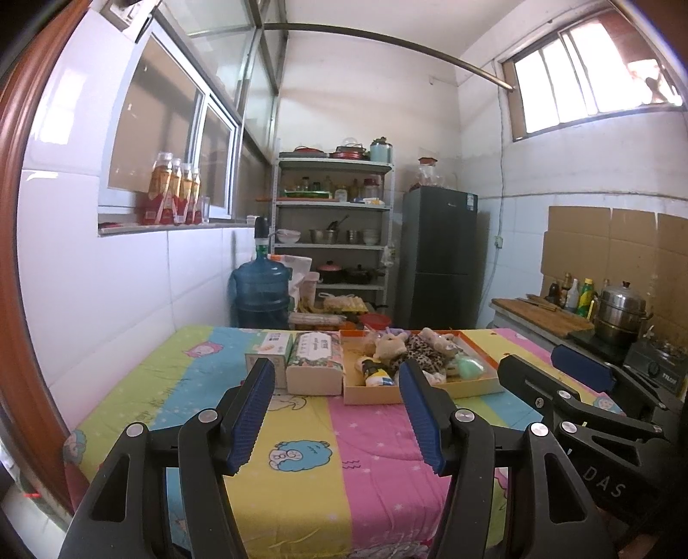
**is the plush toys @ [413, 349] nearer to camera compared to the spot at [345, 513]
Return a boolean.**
false

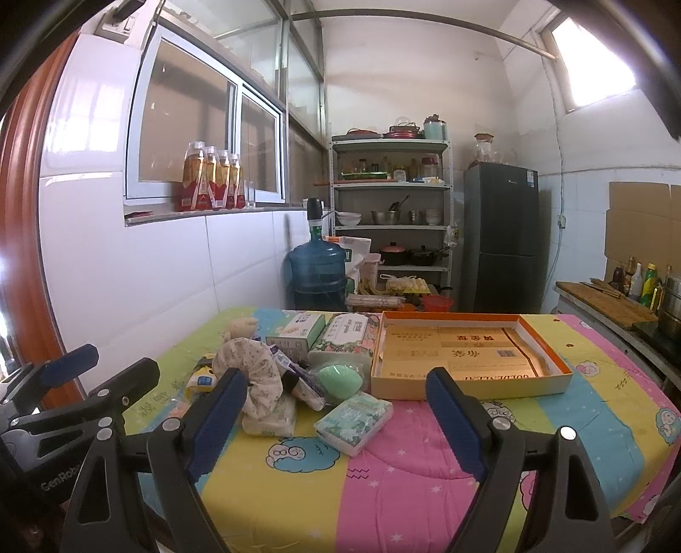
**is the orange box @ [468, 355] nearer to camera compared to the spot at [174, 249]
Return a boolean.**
true

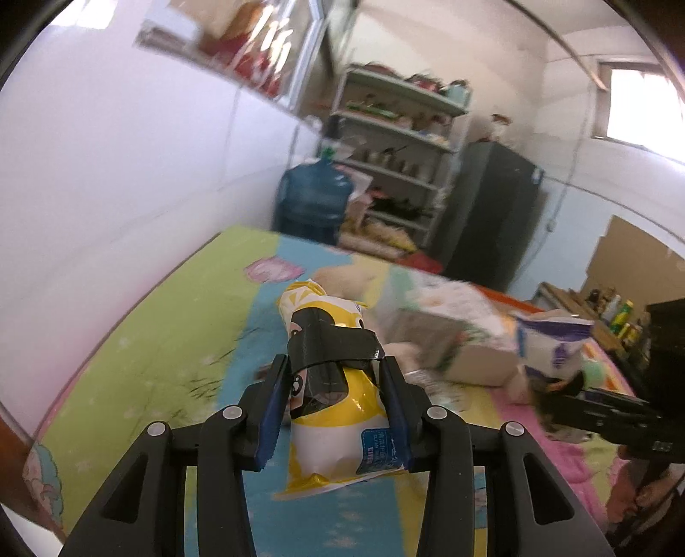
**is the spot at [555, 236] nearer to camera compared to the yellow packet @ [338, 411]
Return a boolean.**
false

